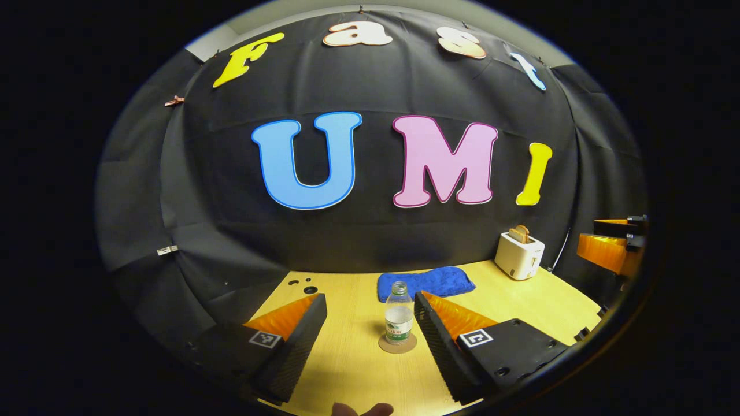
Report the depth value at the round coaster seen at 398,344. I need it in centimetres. 34.6 centimeters
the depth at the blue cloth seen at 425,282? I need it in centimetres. 60.1 centimeters
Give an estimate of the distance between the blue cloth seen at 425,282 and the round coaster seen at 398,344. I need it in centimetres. 29.6 centimeters
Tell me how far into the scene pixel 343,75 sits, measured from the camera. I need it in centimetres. 39.4 centimeters
